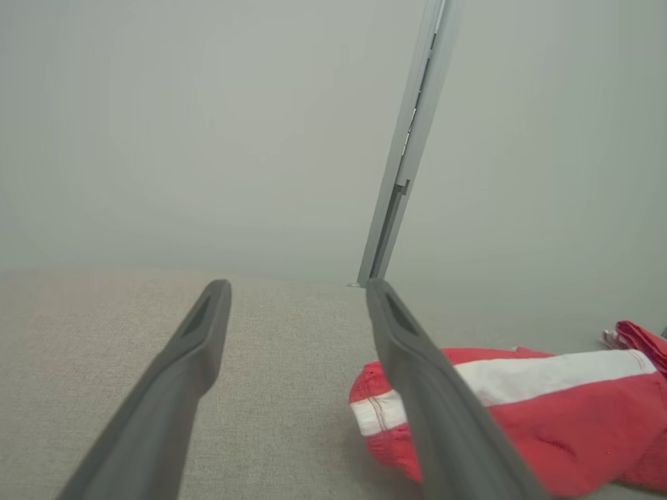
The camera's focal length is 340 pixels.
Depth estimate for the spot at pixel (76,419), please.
21.6 centimeters.

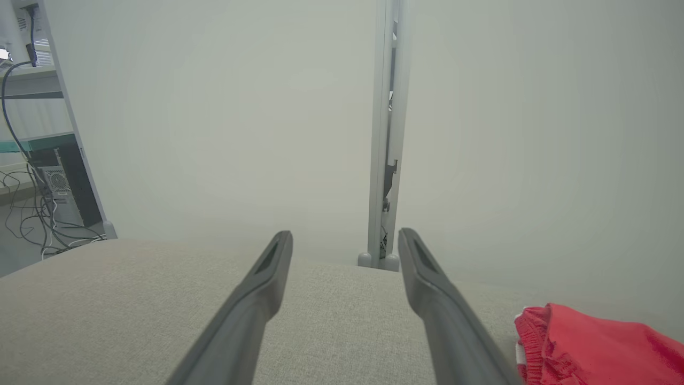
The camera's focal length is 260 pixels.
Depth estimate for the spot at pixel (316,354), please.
27.0 centimeters.

